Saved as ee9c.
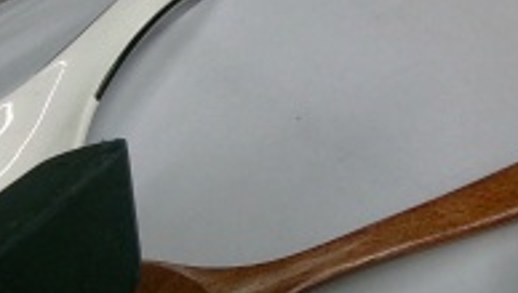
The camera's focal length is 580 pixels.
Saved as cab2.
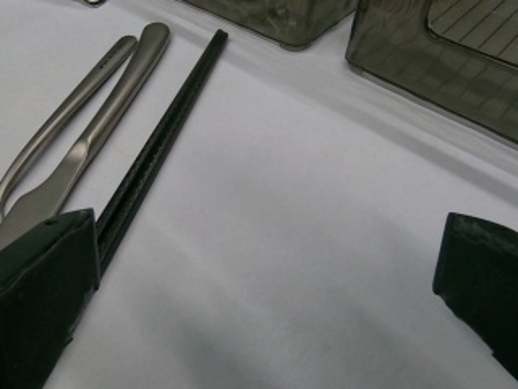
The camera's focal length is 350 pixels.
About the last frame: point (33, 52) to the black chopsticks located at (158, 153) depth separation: 5.3 centimeters.
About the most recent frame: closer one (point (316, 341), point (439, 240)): Point (316, 341).
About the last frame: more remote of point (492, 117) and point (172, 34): Point (172, 34).
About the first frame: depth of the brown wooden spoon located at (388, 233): 13.4 centimeters.
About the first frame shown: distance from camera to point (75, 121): 15.1 centimeters.
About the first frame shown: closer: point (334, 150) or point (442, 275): Point (442, 275).
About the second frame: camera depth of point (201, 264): 12.9 centimeters.
